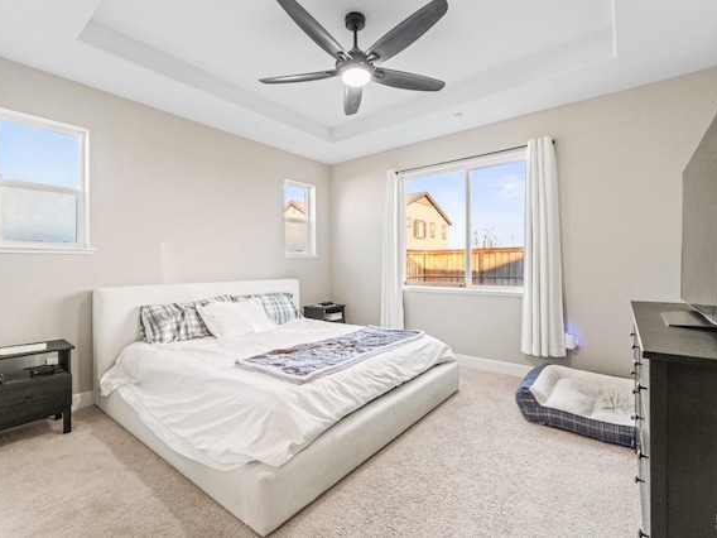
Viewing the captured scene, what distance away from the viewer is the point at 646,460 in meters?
1.21

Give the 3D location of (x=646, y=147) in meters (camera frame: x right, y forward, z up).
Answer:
(2.47, 3.15, 1.05)

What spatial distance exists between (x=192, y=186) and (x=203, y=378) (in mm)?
2416

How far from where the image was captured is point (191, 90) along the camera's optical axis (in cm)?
316

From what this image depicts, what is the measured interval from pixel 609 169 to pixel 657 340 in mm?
2737

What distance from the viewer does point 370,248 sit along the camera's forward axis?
505cm

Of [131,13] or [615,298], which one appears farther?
[615,298]

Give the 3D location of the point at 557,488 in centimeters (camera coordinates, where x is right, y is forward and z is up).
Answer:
(108, 200, -120)

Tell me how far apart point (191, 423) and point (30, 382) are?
1344mm

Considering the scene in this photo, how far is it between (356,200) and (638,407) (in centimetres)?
404

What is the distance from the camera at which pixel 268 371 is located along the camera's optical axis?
2.14m

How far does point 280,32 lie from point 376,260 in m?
2.94

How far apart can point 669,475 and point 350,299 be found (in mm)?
4397

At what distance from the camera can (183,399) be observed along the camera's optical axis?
2.18m

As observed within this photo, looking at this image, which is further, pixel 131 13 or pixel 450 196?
pixel 450 196

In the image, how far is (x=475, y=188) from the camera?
4.28 meters

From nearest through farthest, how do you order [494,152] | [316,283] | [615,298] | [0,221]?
[0,221], [615,298], [494,152], [316,283]

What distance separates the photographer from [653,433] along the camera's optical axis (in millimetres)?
1036

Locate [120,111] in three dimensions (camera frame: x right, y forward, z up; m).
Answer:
(-2.16, 3.29, 1.43)

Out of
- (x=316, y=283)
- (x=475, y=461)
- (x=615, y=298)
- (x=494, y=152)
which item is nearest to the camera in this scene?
(x=475, y=461)

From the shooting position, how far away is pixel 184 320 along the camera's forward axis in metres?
3.24

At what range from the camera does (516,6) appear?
2.47 meters

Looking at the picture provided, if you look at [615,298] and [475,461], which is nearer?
[475,461]
